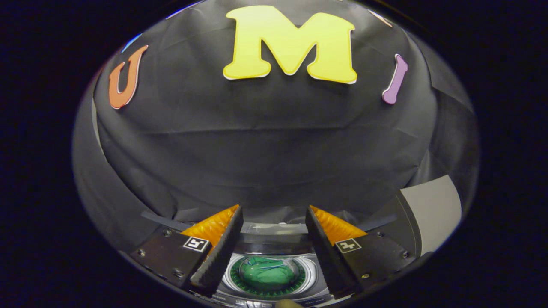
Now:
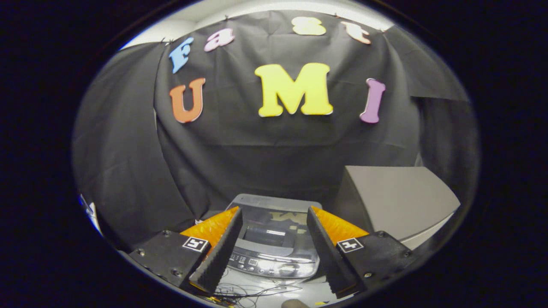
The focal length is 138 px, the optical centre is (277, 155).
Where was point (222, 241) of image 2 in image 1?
on the gripper
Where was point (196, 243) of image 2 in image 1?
on the gripper
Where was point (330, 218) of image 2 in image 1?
on the gripper
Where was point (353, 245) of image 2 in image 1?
on the gripper
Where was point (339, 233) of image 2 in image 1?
on the gripper
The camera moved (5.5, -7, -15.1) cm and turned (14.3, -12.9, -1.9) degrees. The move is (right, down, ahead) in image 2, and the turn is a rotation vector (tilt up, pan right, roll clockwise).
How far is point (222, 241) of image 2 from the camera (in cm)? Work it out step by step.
Same point in image 1: it moves with the camera, so can't triangulate
Depth by eye ≈ 7.6 cm
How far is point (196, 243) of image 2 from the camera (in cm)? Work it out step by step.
Same point in image 1: it moves with the camera, so can't triangulate
Depth by eye ≈ 5.9 cm
